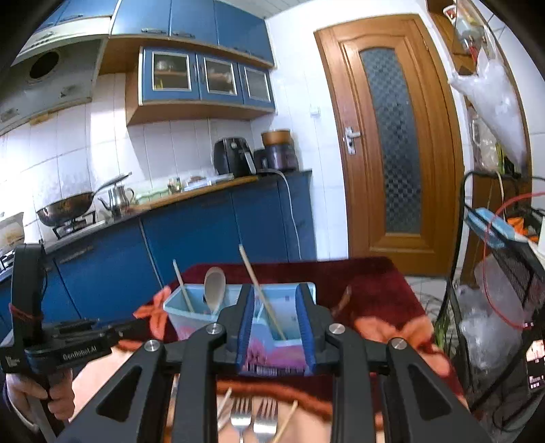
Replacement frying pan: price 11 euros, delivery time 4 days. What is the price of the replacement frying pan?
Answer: The replacement frying pan costs 11 euros.
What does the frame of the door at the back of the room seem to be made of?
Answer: It seems to be made of wood.
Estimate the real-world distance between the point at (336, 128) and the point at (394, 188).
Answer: About 57.5 cm.
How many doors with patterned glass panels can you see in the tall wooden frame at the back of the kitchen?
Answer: One door.
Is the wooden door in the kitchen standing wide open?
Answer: No, the wooden door is closed.
